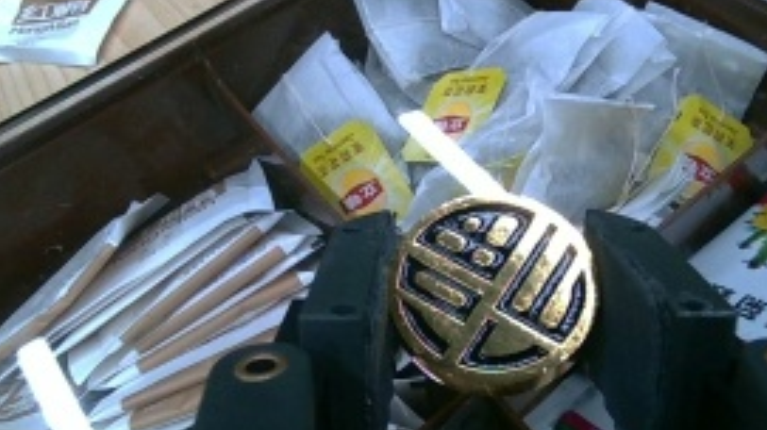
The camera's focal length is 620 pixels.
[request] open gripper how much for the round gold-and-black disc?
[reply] around 1.1 inches
